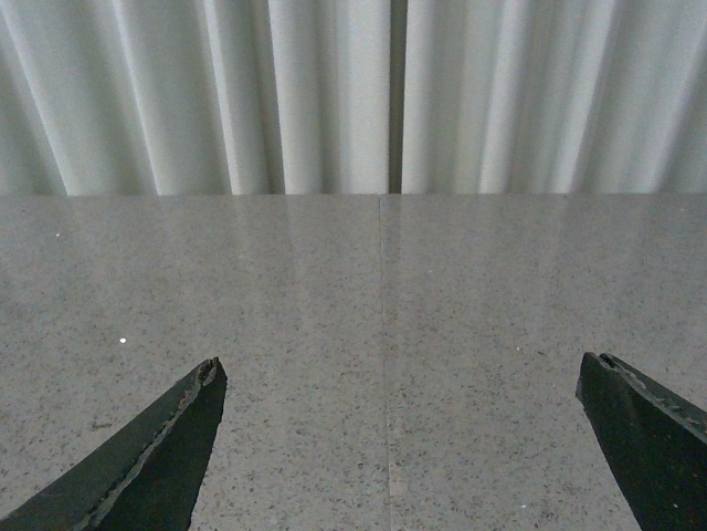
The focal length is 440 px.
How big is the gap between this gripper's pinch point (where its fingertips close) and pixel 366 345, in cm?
25.8

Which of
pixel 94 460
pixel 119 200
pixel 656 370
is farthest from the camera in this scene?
pixel 119 200

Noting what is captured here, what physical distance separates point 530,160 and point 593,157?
0.317 feet

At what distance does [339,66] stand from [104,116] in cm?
35.7

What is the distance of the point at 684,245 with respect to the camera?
0.502 meters

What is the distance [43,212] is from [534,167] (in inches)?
28.09

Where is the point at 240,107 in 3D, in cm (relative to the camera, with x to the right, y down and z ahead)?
(-16.1, -23.0, 62.0)

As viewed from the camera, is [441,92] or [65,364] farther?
[441,92]

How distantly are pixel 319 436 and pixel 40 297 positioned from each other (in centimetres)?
32.8

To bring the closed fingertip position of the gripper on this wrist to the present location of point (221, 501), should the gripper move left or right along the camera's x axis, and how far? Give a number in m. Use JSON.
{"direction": "left", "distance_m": 0.082}

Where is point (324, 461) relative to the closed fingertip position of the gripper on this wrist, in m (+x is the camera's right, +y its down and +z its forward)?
(-0.026, 0.093, 0.164)

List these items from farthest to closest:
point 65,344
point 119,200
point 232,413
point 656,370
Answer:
1. point 119,200
2. point 65,344
3. point 656,370
4. point 232,413

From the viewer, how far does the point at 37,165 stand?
2.298 ft

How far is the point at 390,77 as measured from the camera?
59.6 cm

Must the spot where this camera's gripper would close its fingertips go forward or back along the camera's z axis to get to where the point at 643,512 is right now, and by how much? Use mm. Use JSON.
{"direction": "back", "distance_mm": 18}

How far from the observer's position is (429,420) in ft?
0.952

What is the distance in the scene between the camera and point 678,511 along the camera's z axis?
0.074 m

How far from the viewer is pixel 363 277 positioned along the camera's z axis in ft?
1.474

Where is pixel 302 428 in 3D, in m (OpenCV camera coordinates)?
(-0.034, 0.102, 0.285)

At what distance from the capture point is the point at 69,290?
1.421 feet

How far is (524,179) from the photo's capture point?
68.0 cm

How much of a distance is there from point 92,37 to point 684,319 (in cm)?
77.1

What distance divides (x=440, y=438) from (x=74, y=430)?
0.238 m

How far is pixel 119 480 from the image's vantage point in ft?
0.208

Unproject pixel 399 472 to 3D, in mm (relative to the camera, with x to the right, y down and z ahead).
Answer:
(27, 119, 257)

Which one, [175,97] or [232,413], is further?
[175,97]
